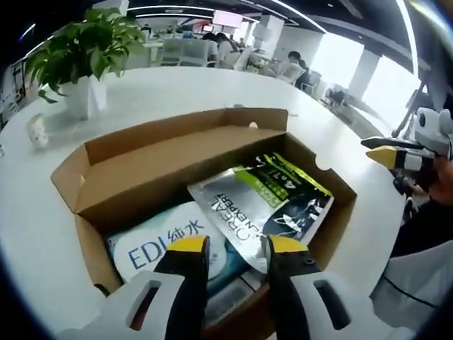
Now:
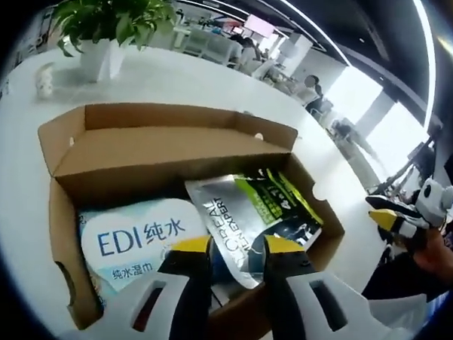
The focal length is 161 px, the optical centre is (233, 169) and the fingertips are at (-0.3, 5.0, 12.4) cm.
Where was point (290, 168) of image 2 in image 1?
[289, 148]
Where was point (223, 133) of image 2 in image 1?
[218, 131]
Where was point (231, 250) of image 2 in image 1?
[243, 239]
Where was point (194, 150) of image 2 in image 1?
[191, 156]
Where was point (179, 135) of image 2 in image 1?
[175, 146]
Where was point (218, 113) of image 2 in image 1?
[208, 114]
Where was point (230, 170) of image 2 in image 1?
[228, 164]
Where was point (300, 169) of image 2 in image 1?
[299, 146]
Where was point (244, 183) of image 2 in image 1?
[245, 173]
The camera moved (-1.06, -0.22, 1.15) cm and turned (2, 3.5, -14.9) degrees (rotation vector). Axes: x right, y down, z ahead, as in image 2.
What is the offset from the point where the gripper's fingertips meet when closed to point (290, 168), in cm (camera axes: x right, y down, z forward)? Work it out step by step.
Same point in image 1: (289, 148)
Lens distortion: small
With the camera's turn undone = (289, 148) rotated by (-2, -3.5, 14.9) degrees = (281, 167)
Disparity in x = 281 - 290 = -9 px, too small to triangulate
Depth: about 23.5 cm
Right of the camera: about 8.7 cm
Down from the camera: about -0.1 cm
From the fingertips = (right, down, depth) - fingertips = (8.7, -0.1, 23.5) - (-0.3, 5.0, 12.4) = (9.0, -5.1, 11.1) cm
Would closing now pinch that exact spot? no
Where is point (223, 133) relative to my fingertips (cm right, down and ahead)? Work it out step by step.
Same point in image 1: (218, 131)
Lens distortion: small
With the camera's turn undone = (218, 131) rotated by (-2, -3.5, 14.9) degrees = (218, 133)
Disparity in x = 218 - 223 = -5 px, too small to triangulate
Depth: about 26.9 cm
Right of the camera: about -1.8 cm
Down from the camera: about -6.2 cm
From the fingertips = (right, down, depth) - fingertips = (-1.8, -6.2, 26.9) - (-0.3, 5.0, 12.4) = (-1.5, -11.2, 14.5) cm
Would closing now pinch that exact spot? no
